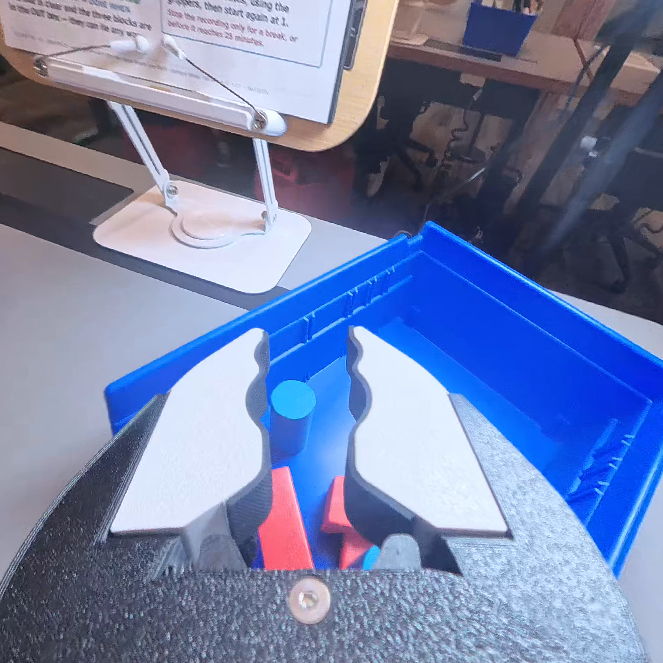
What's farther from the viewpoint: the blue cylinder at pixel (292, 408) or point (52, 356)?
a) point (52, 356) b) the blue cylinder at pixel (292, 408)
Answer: a) point (52, 356)
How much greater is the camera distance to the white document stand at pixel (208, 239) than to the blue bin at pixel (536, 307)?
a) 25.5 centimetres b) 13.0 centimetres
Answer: b) 13.0 centimetres
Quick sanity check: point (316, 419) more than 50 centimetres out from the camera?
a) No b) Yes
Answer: a) No
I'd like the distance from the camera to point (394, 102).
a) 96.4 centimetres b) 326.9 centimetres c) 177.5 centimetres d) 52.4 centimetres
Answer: c) 177.5 centimetres
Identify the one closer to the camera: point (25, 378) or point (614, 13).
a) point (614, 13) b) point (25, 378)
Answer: b) point (25, 378)
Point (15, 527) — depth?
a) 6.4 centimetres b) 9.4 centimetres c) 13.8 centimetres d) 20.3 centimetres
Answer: d) 20.3 centimetres
